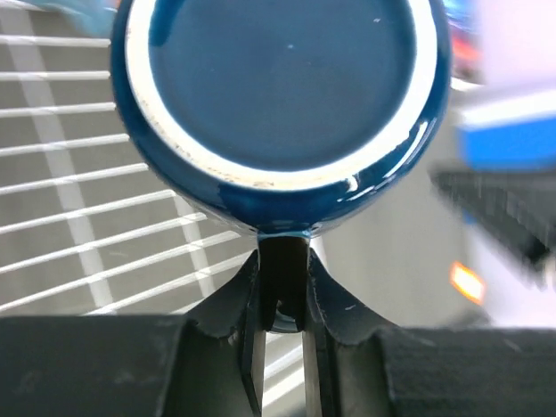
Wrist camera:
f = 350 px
What's the z-distance of pixel (192, 63) from the camera? -> The depth is 7.9 centimetres.
If you stretched a string from the glossy dark-blue mug near (282, 94) straight to pixel (379, 30), how long would it be? -> Approximately 2.7 centimetres.
What's the extra depth of pixel (265, 270) beyond the glossy dark-blue mug near (282, 94)? -> Just about 2.5 centimetres.
Range to pixel (390, 53)? -> 7.8 centimetres from the camera.
